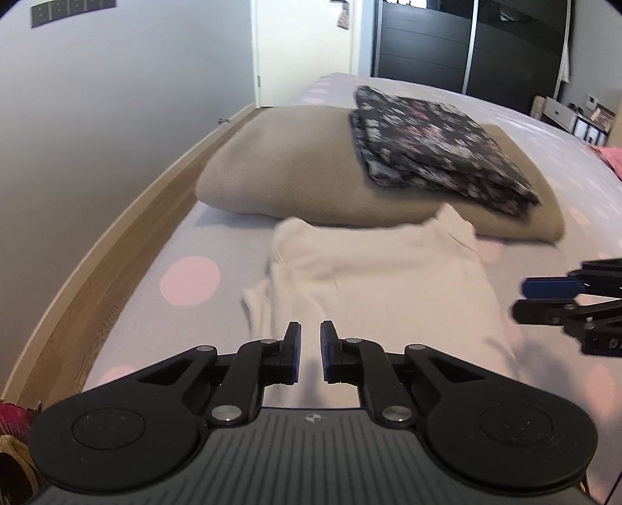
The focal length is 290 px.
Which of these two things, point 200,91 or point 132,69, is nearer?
point 132,69

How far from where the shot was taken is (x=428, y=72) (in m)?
1.841

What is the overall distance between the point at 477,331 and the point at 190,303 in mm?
275

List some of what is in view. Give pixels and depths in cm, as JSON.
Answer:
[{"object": "beige folded blanket", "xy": [288, 167], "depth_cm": 33.6}, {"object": "dark floral folded garment", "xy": [435, 152], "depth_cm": 30.7}, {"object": "cream white garment", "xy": [381, 280], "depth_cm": 26.6}]

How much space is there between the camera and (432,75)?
6.073 ft

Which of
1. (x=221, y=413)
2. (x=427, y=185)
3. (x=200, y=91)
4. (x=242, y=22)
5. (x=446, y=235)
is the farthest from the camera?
(x=242, y=22)

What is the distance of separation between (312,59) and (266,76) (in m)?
0.423

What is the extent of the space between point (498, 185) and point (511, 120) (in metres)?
1.030

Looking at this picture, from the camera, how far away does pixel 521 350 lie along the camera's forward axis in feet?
0.745

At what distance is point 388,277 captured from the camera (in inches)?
10.59

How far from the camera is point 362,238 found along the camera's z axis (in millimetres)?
301

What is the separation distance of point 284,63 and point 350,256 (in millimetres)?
2362

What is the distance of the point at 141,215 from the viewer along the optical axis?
1.204 meters

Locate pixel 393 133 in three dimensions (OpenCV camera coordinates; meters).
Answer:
(0.104, -0.162, 0.338)

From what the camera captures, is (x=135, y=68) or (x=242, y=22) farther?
(x=242, y=22)

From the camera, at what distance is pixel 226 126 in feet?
6.065

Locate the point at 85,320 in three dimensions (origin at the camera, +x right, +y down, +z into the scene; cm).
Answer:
(-82.0, 21.7, 79.5)

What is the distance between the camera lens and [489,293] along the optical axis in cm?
24.8
